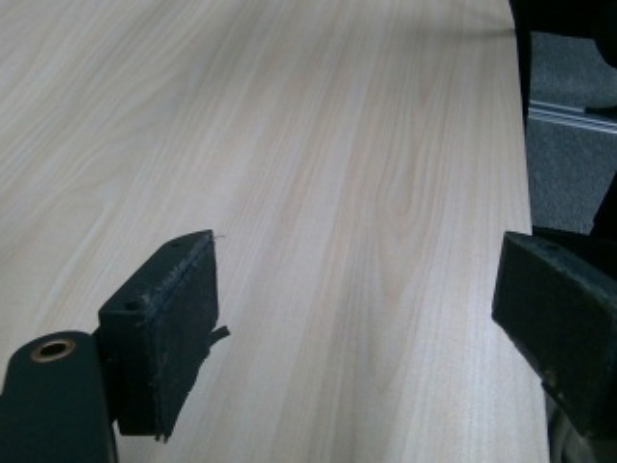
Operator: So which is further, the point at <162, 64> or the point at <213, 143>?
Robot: The point at <162, 64> is farther.
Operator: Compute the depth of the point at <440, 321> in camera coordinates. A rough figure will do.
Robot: It's about 195 millimeters away.
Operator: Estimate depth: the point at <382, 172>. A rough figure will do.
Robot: The depth is 249 millimeters.
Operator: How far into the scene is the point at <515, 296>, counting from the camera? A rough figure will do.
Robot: Close to 92 millimeters.
